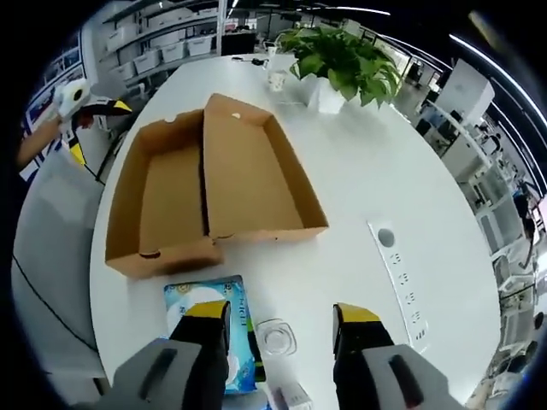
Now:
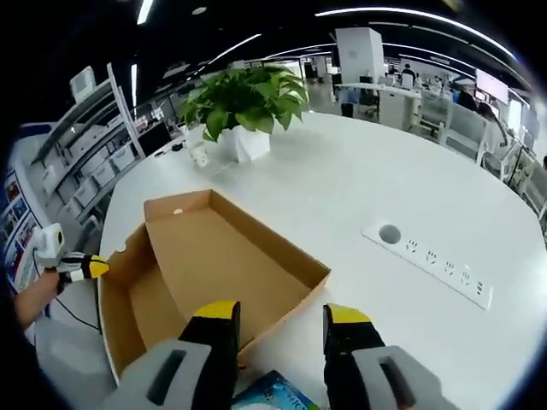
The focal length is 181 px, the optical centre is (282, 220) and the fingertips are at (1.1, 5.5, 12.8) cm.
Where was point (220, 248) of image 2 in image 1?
[257, 162]
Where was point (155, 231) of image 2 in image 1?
[211, 121]
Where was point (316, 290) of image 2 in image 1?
[308, 231]
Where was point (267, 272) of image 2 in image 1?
[282, 199]
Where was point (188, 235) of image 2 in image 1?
[236, 137]
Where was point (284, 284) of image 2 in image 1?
[289, 215]
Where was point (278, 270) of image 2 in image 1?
[290, 202]
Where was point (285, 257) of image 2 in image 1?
[300, 196]
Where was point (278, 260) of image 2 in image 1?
[294, 195]
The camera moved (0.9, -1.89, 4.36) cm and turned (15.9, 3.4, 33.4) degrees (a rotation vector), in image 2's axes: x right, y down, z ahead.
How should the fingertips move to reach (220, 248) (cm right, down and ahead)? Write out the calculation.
Match in image 1: (257, 162)
Lens distortion: small
Corrected for the turn = (257, 162) rotated by (-15.9, -3.4, -33.4) degrees = (234, 237)
Disparity in x = 234 - 220 = 14 px
Pixels from centre = 234 - 282 = -48 px
Depth = (focal length * move right - pixels from centre * move ahead) / disparity = (181 * 0.9 - (-48) * 4.36) / 14 = (162.9 - (-209.28)) / 14 = 372.18 / 14 = 26.6 cm
Right of the camera: about -9.5 cm
Down from the camera: about 4.4 cm
Offset = (right, down, depth) - fingertips = (-9.5, 4.4, 26.6) - (1.1, 5.5, 12.8) = (-10.6, -1.1, 13.8) cm
Between the fingers? no
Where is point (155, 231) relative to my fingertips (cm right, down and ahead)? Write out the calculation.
Match in image 1: (211, 121)
Lens distortion: too large to triangulate
Depth by eye: about 25.2 cm
Right of the camera: about -21.5 cm
Down from the camera: about 1.9 cm
Offset = (right, down, depth) - fingertips = (-21.5, 1.9, 25.2) - (1.1, 5.5, 12.8) = (-22.6, -3.6, 12.4) cm
Between the fingers? no
